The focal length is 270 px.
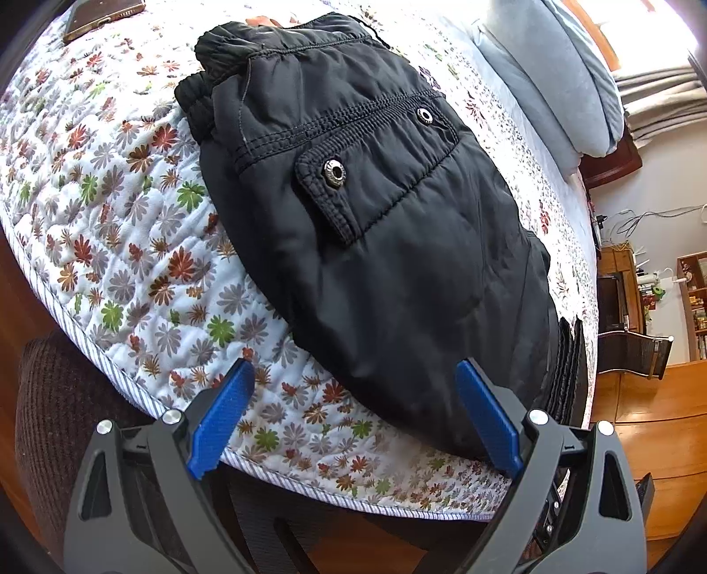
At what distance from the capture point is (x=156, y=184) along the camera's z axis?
0.126 meters

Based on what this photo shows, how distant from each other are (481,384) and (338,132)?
15.1cm

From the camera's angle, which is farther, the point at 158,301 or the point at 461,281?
the point at 461,281

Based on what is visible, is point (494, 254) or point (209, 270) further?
point (494, 254)

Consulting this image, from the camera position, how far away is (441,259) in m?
0.177

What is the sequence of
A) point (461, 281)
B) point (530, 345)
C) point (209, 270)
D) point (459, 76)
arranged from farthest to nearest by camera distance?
point (459, 76)
point (530, 345)
point (461, 281)
point (209, 270)

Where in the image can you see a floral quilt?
(110, 220)

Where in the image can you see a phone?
[102,17]

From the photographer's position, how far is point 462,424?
188mm

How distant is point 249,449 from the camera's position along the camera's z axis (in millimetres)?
161

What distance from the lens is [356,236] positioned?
146 mm

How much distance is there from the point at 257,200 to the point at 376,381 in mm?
117

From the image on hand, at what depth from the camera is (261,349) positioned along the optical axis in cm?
16.6

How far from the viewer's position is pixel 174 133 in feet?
0.416

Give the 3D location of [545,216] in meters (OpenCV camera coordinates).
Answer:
(0.441, -0.175, 0.503)

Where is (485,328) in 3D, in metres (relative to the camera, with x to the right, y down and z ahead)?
(0.108, 0.030, 0.206)

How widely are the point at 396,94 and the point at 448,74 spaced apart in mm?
320

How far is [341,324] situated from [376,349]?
0.026 m

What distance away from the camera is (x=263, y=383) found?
0.168 meters
